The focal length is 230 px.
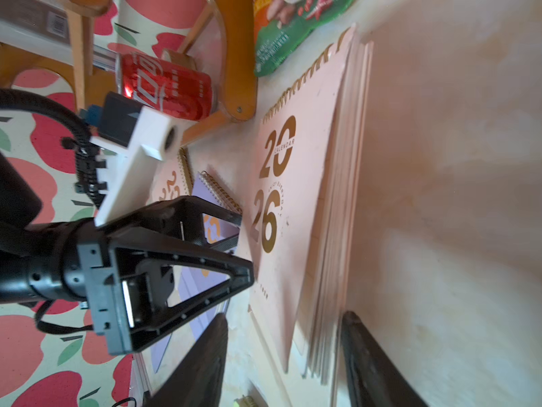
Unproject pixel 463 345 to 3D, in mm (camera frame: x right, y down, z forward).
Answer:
(92, 63, 105)

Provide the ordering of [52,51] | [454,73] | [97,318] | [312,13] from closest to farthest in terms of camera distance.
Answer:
1. [454,73]
2. [97,318]
3. [312,13]
4. [52,51]

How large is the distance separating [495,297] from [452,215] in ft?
0.120

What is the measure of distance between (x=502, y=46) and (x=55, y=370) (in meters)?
0.993

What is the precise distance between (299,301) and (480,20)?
0.157m

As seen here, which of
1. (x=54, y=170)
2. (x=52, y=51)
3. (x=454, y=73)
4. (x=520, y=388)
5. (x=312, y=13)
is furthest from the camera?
(x=54, y=170)

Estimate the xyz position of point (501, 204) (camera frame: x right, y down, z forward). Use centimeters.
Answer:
(10.3, 0.1, 9.6)

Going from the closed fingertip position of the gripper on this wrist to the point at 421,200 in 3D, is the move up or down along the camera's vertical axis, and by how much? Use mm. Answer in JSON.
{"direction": "up", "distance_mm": 50}

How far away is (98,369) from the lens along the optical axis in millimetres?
701

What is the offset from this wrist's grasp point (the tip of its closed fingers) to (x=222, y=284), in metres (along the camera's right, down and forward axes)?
(-0.036, -0.001, 0.051)

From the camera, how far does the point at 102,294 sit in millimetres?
134

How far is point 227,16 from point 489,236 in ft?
0.905

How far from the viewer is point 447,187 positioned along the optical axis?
11.2cm

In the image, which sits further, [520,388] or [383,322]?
[383,322]

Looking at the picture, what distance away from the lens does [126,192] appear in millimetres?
163

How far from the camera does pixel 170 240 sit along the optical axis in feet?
0.472

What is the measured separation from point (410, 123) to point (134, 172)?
0.181 metres

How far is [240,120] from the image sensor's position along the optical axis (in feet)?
0.820

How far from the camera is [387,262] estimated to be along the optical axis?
13.4 centimetres

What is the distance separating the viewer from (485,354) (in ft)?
0.326

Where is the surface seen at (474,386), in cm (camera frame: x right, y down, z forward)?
(9.3, 7.8, 10.2)

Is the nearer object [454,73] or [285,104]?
[454,73]

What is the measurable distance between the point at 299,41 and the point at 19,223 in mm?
230

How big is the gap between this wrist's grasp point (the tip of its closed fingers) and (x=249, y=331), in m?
0.163

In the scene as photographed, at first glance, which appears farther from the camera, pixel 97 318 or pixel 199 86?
pixel 199 86

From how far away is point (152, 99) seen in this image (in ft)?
0.945

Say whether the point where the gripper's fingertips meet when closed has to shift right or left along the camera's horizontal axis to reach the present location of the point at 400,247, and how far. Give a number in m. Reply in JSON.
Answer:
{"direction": "right", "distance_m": 0.070}
